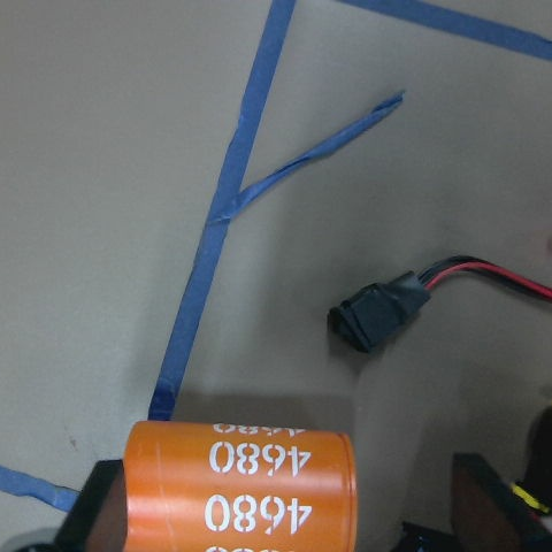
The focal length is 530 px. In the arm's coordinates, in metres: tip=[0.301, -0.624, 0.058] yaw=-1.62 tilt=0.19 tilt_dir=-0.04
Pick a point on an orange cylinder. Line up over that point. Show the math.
Orange cylinder: pixel (239, 490)
Spot straight below the gripper: (281, 458)
Gap right in the image ≈ -0.014 m
Gap up in the image ≈ -0.008 m
Image right, in the arm's axes = (cos(yaw), sin(yaw)) = (cos(-1.62), sin(-1.62)) = (-0.049, -0.999)
Image up, in the arm's axes = (-sin(yaw), cos(yaw)) = (0.999, -0.049)
Move = gap right × image right + gap up × image up = -0.014 × (-0.049, -0.999) + (-0.008) × (0.999, -0.049) = (-0.007, 0.014) m
New position = tip + move = (0.301, -0.624) + (-0.007, 0.014) = (0.294, -0.610) m
Distance to move = √((-0.007)² + 0.014²) = 0.016 m
Lined up before moving (within 0.02 m)? 0.016 < 0.02, so yes
